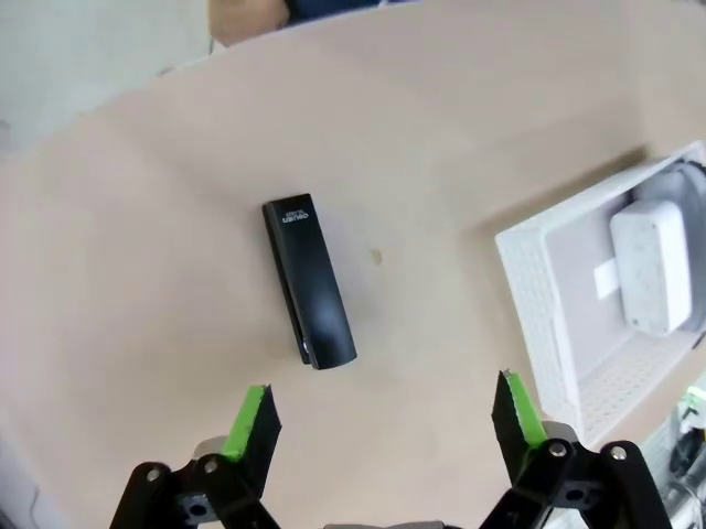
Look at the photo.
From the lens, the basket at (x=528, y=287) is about 12.0 inches away.
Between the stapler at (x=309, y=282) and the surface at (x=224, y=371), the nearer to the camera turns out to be the stapler at (x=309, y=282).
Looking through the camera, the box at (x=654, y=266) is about 12.3 inches away.
